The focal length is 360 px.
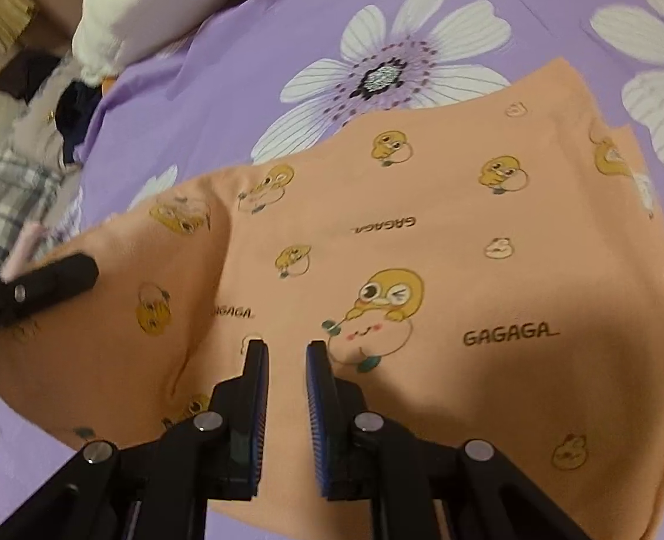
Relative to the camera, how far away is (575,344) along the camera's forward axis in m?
0.099

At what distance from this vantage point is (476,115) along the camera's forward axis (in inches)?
7.34

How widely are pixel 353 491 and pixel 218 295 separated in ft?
0.556

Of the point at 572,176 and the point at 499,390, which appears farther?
the point at 572,176

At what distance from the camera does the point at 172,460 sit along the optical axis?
6.1 cm

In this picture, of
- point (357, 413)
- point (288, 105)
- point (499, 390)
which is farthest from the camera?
point (288, 105)

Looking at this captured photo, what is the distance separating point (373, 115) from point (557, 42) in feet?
0.512

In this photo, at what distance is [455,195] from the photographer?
168mm

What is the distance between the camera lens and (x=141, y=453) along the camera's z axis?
6.5 centimetres

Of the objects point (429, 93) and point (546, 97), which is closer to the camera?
point (546, 97)

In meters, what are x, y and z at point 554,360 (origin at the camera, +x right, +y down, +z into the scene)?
(0.075, 0.030, 0.101)

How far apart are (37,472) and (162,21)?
59.8 centimetres

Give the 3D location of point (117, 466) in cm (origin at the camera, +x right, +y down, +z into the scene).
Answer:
(-4.4, 4.3, 5.8)

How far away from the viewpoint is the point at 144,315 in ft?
0.560

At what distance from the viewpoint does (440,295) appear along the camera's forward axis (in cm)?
14.1

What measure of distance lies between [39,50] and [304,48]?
1.514 m

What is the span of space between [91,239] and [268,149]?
177 mm

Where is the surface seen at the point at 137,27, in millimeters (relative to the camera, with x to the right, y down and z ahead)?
(-265, -346, 372)

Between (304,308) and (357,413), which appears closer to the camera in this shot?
(357,413)

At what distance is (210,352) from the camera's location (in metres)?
0.195

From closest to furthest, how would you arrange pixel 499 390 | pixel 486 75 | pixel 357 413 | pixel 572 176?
1. pixel 357 413
2. pixel 499 390
3. pixel 572 176
4. pixel 486 75

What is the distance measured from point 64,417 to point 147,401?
48 mm

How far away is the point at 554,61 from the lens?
0.162 meters
